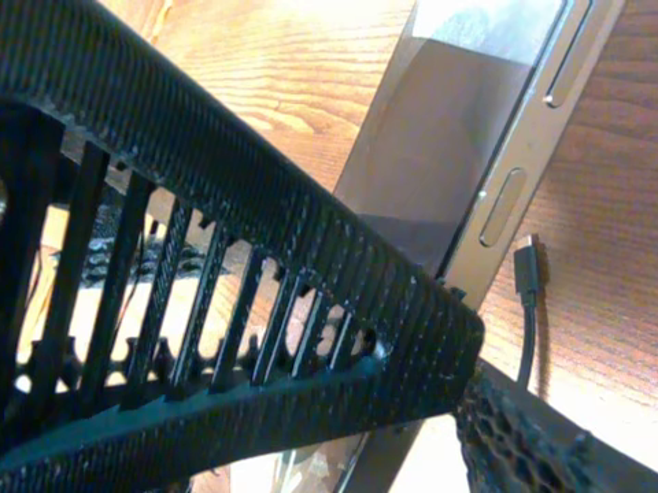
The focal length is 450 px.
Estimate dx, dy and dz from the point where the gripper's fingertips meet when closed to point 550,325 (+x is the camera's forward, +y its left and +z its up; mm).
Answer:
(112, -105, -2)

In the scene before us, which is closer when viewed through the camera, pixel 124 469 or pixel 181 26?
pixel 124 469

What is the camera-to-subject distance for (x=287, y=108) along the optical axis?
1.328ft

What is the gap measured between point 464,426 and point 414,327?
1.11 inches

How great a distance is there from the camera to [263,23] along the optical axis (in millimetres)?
485

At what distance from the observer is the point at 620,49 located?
8.74 inches

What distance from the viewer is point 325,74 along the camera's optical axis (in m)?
0.380

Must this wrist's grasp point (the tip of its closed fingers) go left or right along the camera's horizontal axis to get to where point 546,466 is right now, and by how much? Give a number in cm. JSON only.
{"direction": "right", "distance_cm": 3.2}

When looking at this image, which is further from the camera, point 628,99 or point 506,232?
point 628,99

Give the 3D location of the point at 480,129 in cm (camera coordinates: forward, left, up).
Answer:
(9.5, -3.2, 2.5)

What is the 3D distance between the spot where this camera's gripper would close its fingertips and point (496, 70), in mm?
82

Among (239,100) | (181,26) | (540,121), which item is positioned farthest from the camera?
(181,26)

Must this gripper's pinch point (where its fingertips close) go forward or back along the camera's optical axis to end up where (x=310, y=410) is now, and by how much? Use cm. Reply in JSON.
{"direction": "back", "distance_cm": 4.1}

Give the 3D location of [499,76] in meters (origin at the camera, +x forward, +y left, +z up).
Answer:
(0.095, -0.036, 0.036)

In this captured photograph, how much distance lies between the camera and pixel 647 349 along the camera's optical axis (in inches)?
7.12

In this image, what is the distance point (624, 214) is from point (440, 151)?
143mm

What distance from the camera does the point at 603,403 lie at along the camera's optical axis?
0.185 metres

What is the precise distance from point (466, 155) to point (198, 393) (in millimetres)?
72

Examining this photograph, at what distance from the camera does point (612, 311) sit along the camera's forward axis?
0.193 m

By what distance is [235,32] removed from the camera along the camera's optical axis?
52.9cm

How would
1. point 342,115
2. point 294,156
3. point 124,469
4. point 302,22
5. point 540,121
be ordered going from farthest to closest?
1. point 302,22
2. point 294,156
3. point 342,115
4. point 540,121
5. point 124,469

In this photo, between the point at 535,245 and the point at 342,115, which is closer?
the point at 535,245

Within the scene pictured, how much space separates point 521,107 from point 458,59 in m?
0.024

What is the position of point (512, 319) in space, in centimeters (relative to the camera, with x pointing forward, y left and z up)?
(21.9, -8.8, -3.5)

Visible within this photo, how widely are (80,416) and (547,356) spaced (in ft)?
0.670

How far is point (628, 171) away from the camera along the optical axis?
0.204 m
